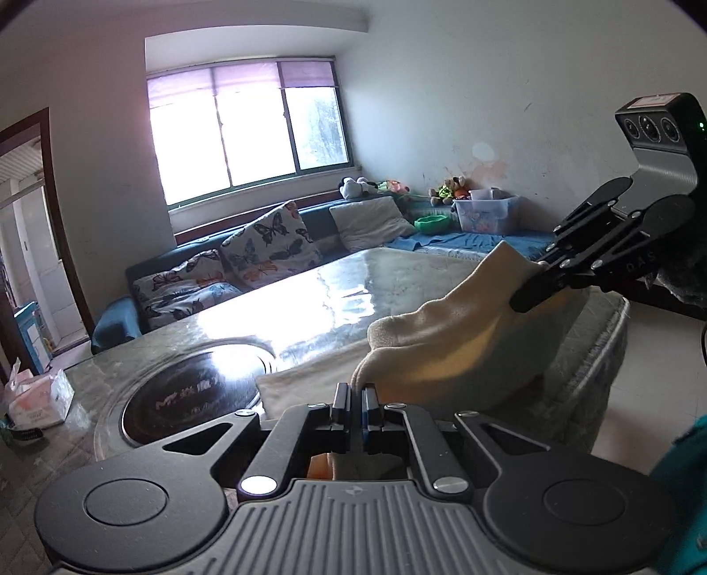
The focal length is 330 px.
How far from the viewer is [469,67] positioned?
181.4cm

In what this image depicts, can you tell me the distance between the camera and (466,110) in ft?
6.68

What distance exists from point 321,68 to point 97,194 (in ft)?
8.58

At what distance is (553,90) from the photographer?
1.43m

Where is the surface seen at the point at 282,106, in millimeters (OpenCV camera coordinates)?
(-742, -2071, 2776)

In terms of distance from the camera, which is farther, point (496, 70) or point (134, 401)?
point (496, 70)

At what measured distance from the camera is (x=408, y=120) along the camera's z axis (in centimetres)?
253.5

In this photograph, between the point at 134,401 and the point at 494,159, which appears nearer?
the point at 134,401

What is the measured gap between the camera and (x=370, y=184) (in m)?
2.73

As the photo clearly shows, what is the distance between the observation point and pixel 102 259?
5.519 feet

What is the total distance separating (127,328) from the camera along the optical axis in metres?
1.25

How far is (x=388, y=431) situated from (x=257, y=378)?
33.6 cm

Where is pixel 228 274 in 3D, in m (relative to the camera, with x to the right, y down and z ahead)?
(-0.831, -0.254, 2.026)

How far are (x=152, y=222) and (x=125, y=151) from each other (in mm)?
559

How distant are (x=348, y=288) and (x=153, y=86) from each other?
298.3cm

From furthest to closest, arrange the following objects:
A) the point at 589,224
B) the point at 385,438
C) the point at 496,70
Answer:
1. the point at 496,70
2. the point at 589,224
3. the point at 385,438

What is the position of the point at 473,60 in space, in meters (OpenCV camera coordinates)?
(0.858, -1.839, 1.757)

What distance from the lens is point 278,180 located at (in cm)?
293.5

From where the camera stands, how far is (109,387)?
437mm

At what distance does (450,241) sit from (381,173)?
142.8 cm

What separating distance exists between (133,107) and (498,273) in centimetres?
246.8

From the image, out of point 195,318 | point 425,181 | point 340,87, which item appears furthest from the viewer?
point 340,87
